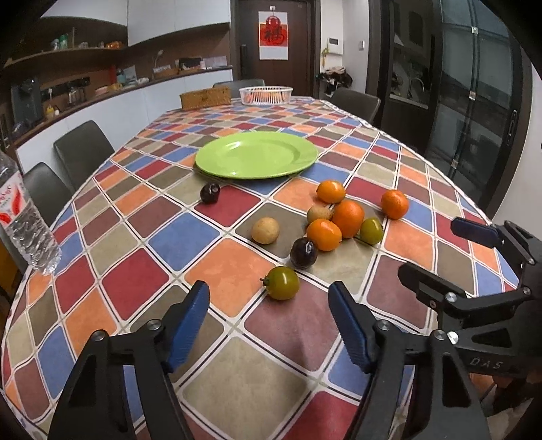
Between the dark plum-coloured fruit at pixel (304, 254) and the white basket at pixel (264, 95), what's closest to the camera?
the dark plum-coloured fruit
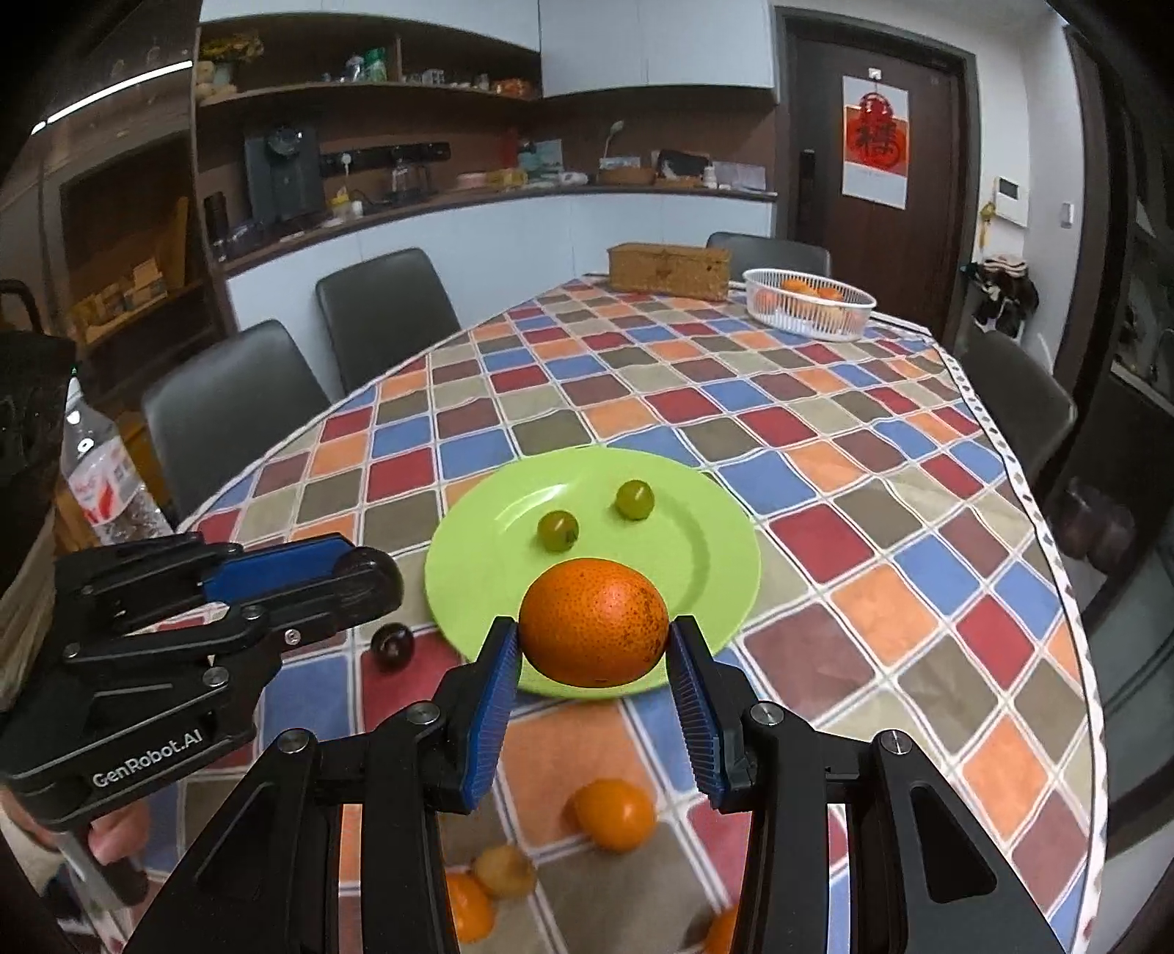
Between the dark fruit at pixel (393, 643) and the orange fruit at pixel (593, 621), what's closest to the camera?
the orange fruit
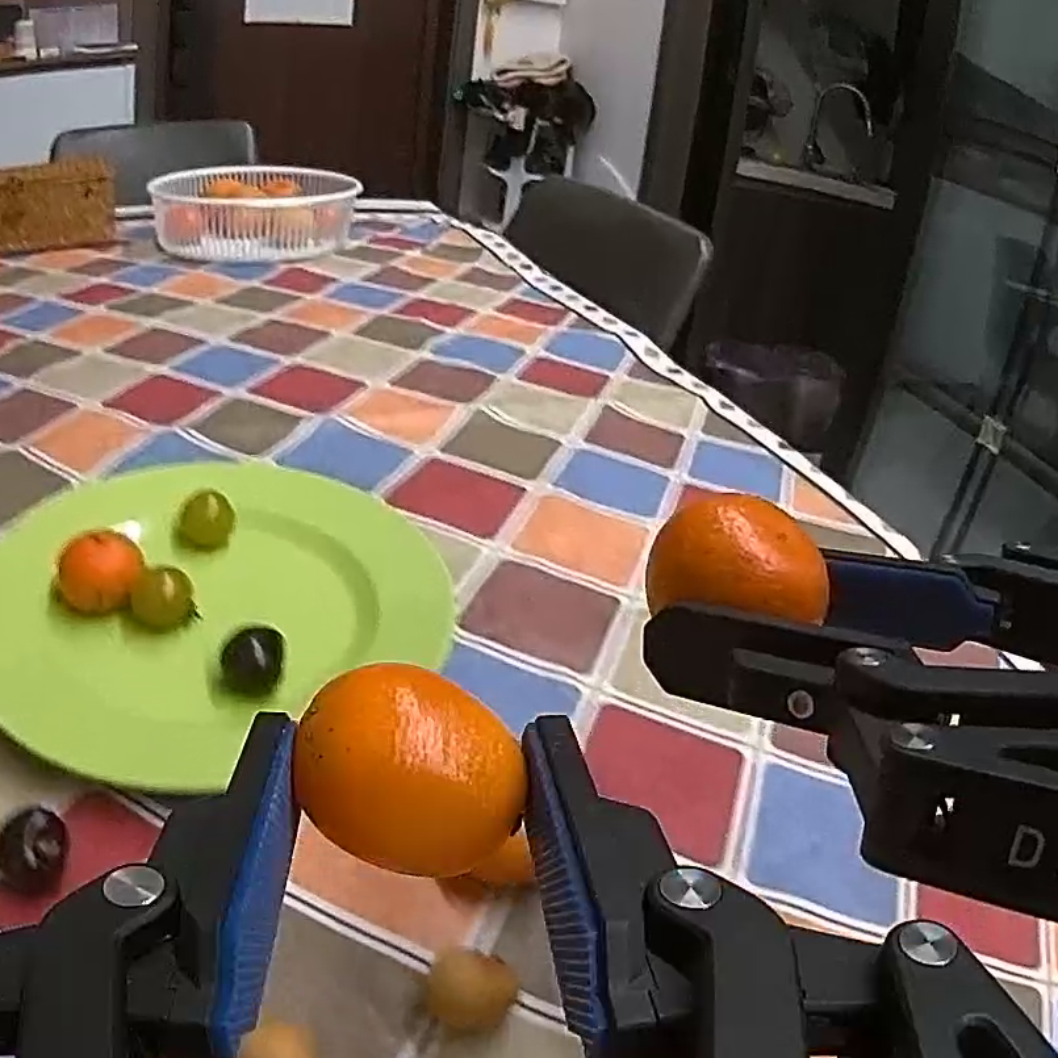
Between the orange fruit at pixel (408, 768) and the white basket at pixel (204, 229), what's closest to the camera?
the orange fruit
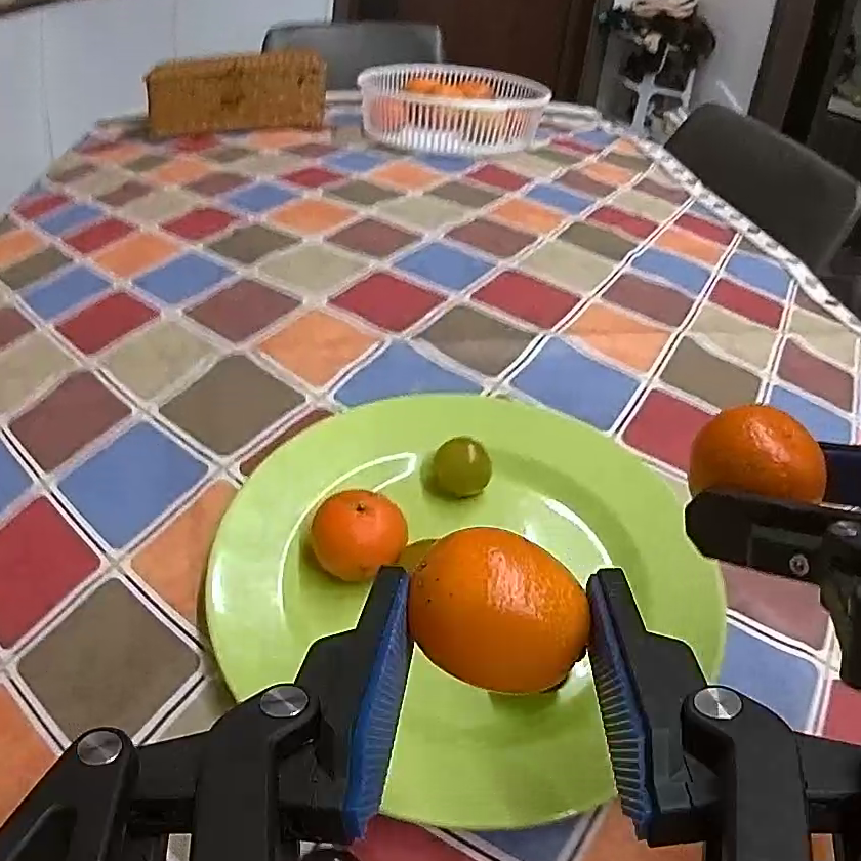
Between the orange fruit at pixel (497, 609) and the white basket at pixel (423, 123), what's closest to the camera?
the orange fruit
